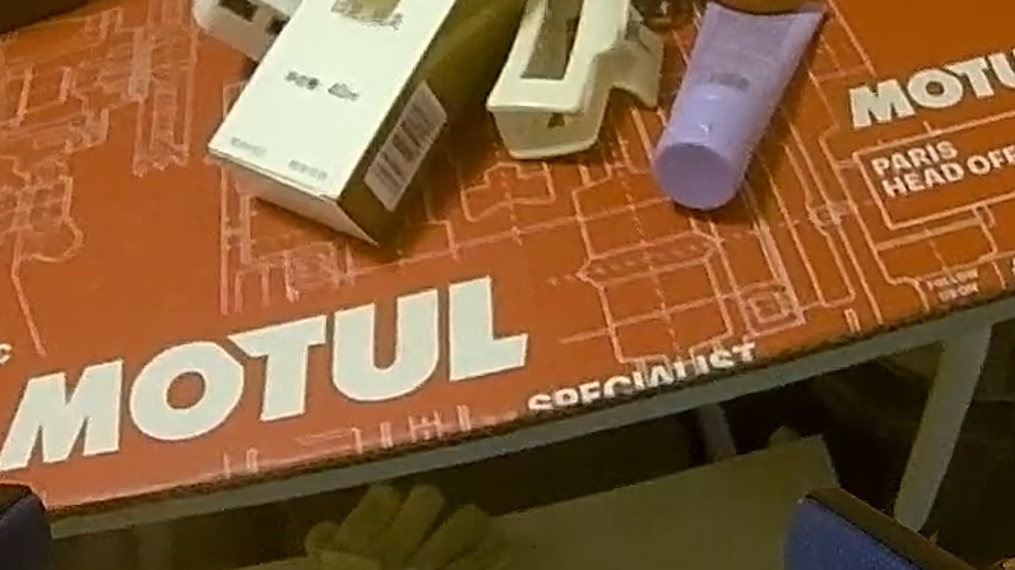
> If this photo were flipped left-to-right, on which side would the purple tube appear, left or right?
Left
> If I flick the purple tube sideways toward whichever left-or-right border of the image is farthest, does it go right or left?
Left
